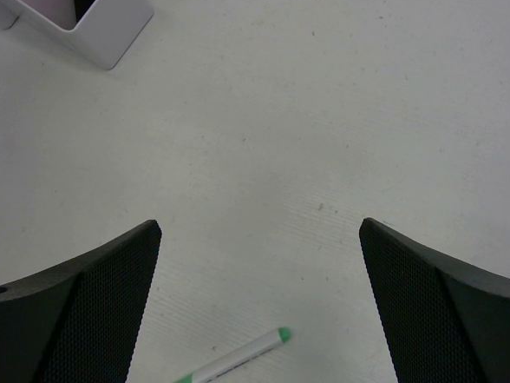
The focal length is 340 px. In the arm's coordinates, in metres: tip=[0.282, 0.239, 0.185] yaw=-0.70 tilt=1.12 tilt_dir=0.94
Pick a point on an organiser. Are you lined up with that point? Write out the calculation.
Organiser: pixel (108, 27)
Going straight down, the gripper lands at: (285, 243)
Offset right in the picture ≈ -0.173 m
Offset up in the picture ≈ 0.214 m
Picture right, in the arm's axes = (cos(yaw), sin(yaw)) = (cos(-0.70), sin(-0.70)) = (0.765, -0.644)
Picture up, in the arm's axes = (-sin(yaw), cos(yaw)) = (0.644, 0.765)
Move = offset right × picture right + offset up × picture up = -0.173 × (0.765, -0.644) + 0.214 × (0.644, 0.765) = (0.005, 0.275) m
New position = tip + move = (0.282, 0.239) + (0.005, 0.275) = (0.287, 0.514) m
Distance to move = √(0.005² + 0.275²) = 0.275 m
Lined up (within 0.02 m)? 0.275 ≥ 0.02, so no
